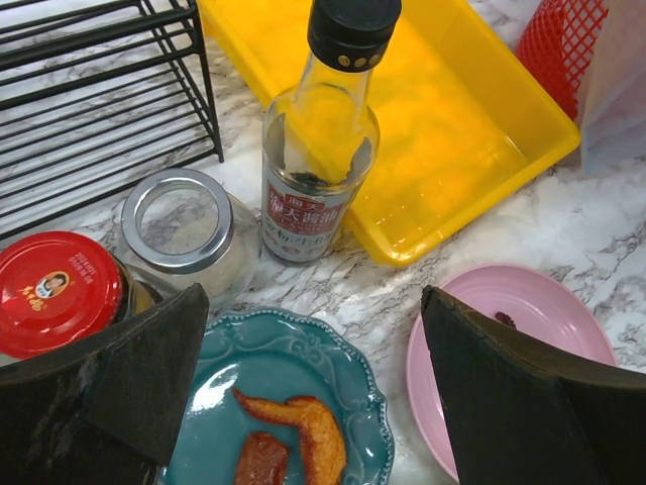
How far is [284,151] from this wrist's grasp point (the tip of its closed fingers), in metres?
0.085

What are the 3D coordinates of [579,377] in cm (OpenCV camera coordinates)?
(4.3, 2.2, 6.6)

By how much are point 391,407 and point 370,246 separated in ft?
0.455

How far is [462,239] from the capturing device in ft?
1.297

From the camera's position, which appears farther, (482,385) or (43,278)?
(43,278)

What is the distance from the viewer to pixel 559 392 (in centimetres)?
6.0

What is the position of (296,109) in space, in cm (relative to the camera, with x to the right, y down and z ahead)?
(-1.4, -6.4, 18.3)

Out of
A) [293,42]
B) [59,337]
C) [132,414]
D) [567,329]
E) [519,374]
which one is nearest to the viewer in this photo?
[519,374]

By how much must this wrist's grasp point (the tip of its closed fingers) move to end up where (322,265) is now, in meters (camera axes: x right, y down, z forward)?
(0.003, -0.002, 0.215)

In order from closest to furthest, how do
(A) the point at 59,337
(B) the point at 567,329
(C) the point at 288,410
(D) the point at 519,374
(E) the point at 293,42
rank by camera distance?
(D) the point at 519,374 < (A) the point at 59,337 < (C) the point at 288,410 < (B) the point at 567,329 < (E) the point at 293,42

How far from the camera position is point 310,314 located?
34.8 cm

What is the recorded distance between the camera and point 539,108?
39.4 cm

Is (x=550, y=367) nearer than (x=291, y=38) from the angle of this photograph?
Yes

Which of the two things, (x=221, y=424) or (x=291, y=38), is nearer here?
(x=221, y=424)

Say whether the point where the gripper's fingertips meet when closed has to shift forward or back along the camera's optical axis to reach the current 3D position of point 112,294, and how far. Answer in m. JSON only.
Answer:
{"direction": "forward", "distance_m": 0.050}

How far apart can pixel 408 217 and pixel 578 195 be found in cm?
20.7

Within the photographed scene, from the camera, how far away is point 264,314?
1.044ft

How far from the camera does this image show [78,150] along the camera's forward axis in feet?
1.174

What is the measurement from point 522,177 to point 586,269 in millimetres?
138

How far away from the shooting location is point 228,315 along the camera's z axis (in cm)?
31.3

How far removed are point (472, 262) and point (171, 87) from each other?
347 mm

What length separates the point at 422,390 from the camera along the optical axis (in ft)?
1.116

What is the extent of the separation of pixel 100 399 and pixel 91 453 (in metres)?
0.010

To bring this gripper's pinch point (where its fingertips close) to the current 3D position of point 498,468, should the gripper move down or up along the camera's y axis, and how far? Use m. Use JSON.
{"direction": "down", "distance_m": 0.028}

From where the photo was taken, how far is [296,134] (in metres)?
0.191

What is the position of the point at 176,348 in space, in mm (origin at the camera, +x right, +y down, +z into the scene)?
(-46, 31, 122)

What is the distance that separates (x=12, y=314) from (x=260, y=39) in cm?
35.9
